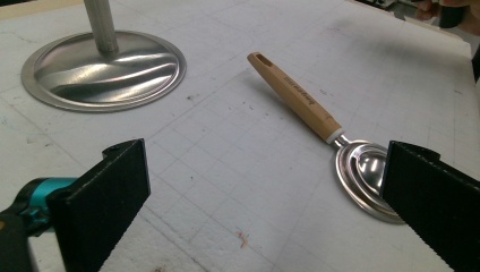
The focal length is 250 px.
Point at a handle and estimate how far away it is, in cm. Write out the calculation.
Location: (309, 110)
Endpoints: (286, 103), (301, 88)
Apparent span = sqrt((301 - 286)^2 + (103 - 88)^2) = 21 px
Actual span ≈ 2.0 cm
Distance = focal length * actual span / apparent span = 250 * 2.0 / 21 = 23.8 cm
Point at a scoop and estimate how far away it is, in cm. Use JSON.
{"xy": [360, 159], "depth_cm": 20.0}
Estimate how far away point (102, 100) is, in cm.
20.6
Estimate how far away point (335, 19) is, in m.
0.444
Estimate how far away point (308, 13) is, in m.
0.448
